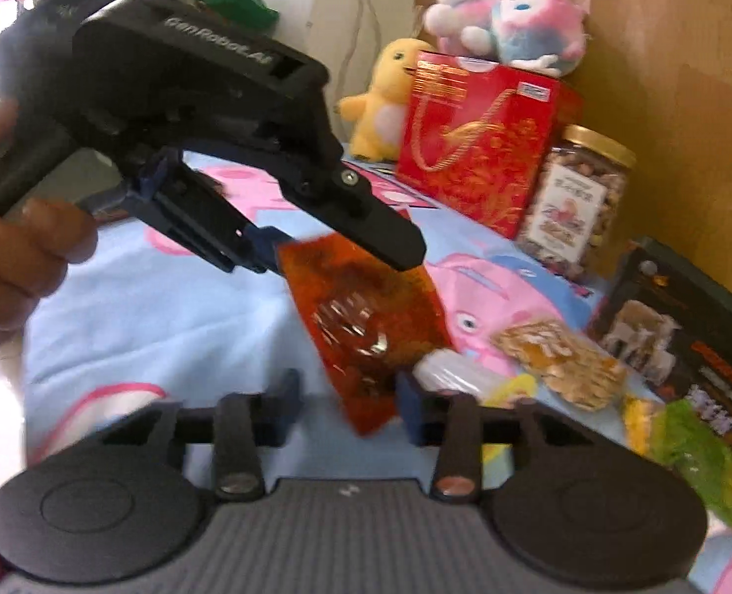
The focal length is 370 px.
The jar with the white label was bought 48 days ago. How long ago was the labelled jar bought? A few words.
48 days ago
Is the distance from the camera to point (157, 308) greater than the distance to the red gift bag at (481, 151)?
No
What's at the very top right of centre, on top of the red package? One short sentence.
It's a pink and blue plush toy.
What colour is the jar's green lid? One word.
Gold
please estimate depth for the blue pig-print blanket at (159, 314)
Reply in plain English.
19 cm.
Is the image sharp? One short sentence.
No, it's rather soft, with the nearest gripper parts especially blurry.
